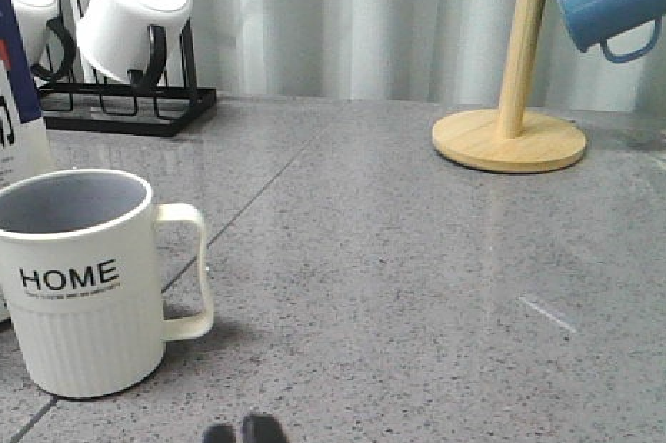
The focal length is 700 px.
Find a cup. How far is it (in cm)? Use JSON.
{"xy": [77, 292], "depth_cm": 32.8}
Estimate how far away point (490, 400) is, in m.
0.344
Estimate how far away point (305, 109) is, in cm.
76.2
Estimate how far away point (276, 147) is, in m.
0.667
